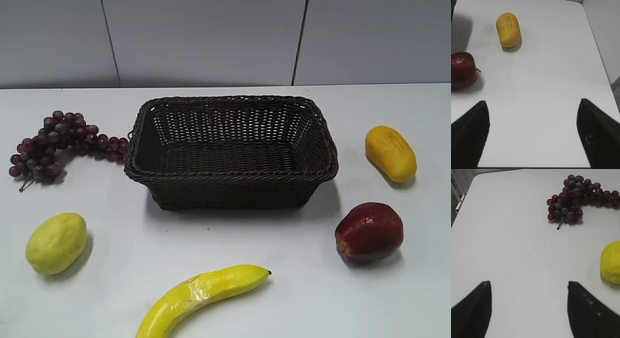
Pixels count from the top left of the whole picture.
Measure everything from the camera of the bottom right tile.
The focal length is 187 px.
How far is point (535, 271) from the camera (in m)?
0.386
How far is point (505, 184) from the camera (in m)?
0.605
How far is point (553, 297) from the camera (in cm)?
34.5
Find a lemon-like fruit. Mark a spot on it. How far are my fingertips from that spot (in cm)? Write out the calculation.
Where the fingertips would meet: pixel (529, 295), depth ≈ 12.0 cm
Lemon-like fruit: pixel (618, 262), depth ≈ 31.0 cm
Forward = object depth - fingertip depth = 31.0 - 12.0 = 19.0 cm
Right of the fingertips ≈ 15.0 cm
Down from the fingertips ≈ -0.4 cm
Total distance = √(forward² + right² + down²) = √(19.0² + 15.0² + (-0.4)²) = 24.2 cm
